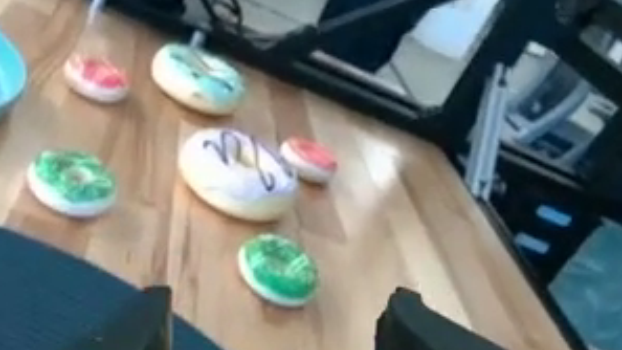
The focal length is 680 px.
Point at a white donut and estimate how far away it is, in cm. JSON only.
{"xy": [241, 179], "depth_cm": 44.4}
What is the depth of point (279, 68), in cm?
75.5
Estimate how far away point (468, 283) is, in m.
0.528
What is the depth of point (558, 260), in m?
0.881
